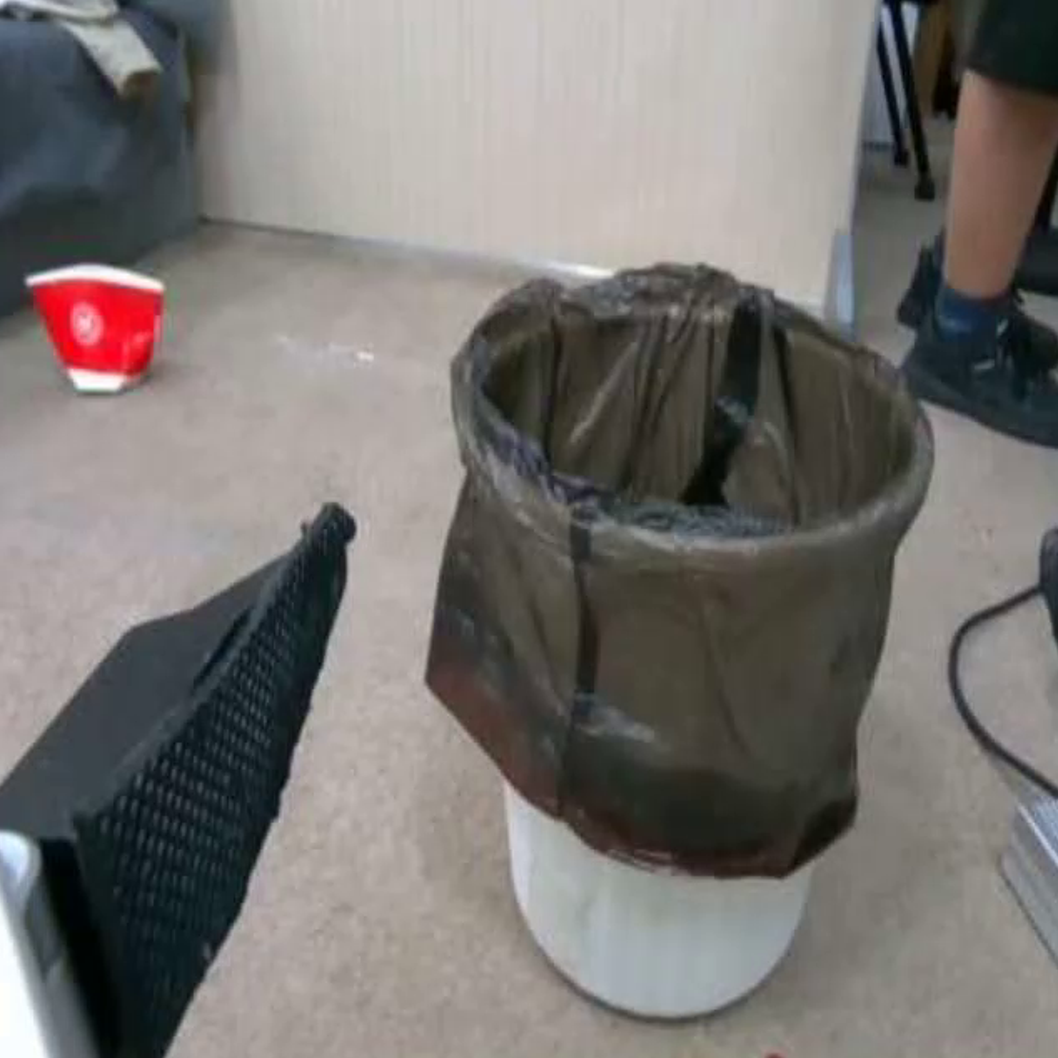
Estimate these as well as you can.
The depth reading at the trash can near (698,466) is 56 cm.
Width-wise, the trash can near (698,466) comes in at 23 cm.
